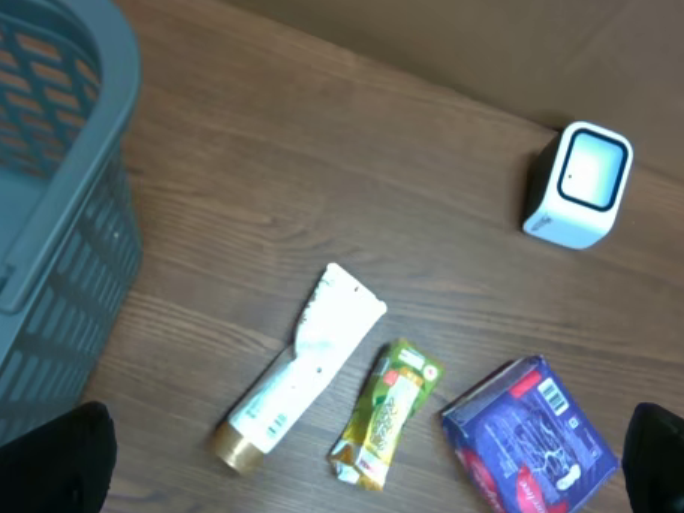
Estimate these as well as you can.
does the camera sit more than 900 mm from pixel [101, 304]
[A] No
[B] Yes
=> A
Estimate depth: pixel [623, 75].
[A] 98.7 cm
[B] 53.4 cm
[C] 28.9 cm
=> B
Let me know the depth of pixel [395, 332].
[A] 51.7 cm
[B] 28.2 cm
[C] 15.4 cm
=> A
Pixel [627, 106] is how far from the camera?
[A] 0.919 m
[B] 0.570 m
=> B
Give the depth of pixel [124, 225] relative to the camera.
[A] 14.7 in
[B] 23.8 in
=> A
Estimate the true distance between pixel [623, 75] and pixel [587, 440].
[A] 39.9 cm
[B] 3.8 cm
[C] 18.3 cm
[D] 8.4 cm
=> A
